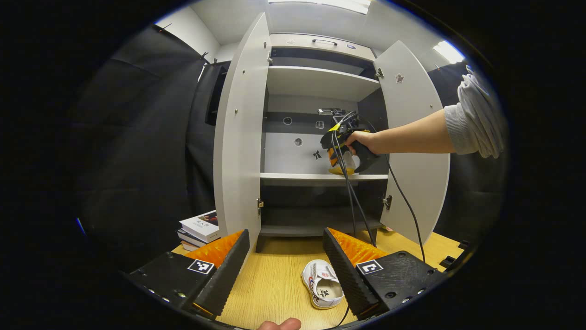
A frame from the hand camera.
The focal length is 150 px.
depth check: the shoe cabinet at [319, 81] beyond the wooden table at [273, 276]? yes
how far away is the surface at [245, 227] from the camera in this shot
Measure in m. approximately 0.270m
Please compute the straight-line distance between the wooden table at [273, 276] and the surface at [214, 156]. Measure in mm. approximately 396mm
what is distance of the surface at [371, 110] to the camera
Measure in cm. approximately 55.3cm
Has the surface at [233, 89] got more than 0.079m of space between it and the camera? yes
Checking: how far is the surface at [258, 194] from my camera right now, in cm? approximately 40.4cm
